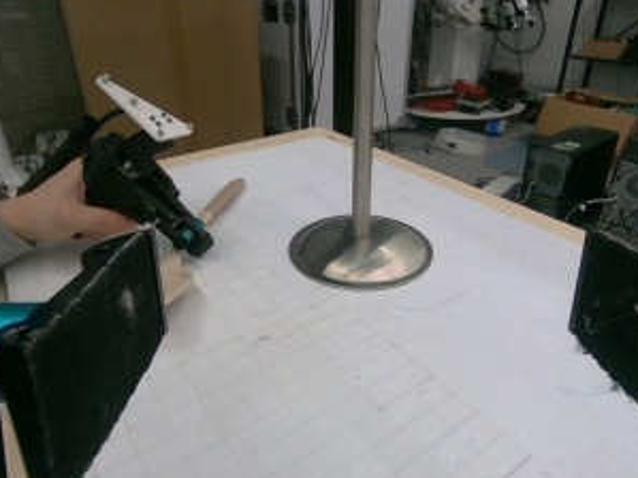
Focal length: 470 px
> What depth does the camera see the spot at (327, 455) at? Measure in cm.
27.6 cm
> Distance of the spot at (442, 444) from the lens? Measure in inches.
11.1 in
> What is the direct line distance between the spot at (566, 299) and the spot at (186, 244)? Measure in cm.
34.9 cm
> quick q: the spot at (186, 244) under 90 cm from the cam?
Yes
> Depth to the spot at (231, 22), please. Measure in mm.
1961 mm
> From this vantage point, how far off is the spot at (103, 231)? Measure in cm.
43.9 cm
